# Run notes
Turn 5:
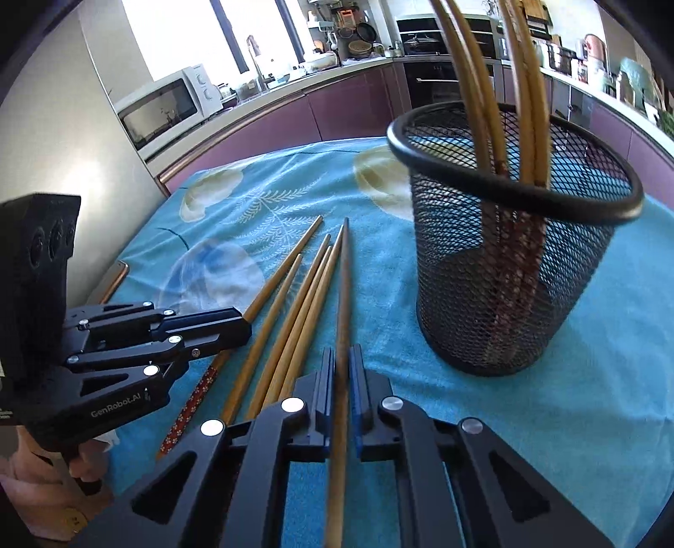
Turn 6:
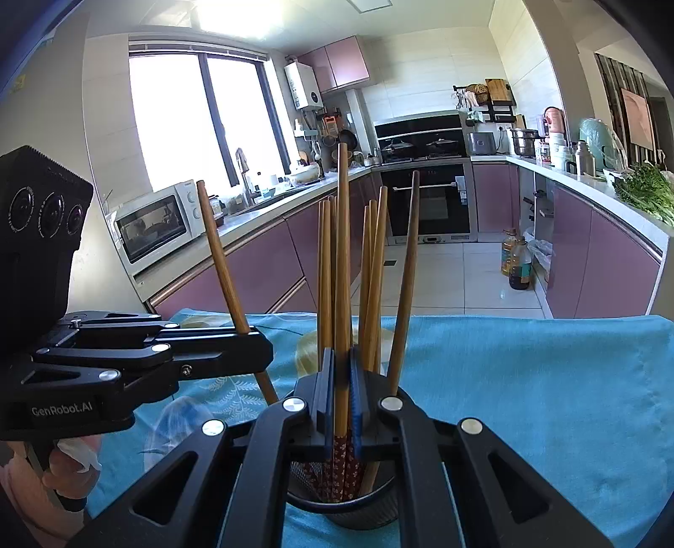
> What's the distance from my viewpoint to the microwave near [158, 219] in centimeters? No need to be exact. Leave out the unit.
76
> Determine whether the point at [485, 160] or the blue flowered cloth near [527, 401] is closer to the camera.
blue flowered cloth near [527, 401]
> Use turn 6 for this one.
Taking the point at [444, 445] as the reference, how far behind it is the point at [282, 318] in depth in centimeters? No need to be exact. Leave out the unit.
32
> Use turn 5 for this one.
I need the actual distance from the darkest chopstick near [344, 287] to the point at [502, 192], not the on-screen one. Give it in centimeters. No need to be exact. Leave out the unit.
12
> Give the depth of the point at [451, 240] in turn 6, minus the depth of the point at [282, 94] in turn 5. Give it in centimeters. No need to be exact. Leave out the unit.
148
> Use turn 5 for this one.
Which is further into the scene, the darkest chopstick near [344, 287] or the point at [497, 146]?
darkest chopstick near [344, 287]
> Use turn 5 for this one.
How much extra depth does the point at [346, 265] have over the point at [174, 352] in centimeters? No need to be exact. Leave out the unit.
7
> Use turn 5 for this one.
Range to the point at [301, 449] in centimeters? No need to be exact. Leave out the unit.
7
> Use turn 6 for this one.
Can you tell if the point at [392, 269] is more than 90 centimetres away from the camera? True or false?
true
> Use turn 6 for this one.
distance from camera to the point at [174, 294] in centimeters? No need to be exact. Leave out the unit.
66
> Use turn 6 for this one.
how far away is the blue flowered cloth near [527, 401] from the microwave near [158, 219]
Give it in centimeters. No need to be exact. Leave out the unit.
109
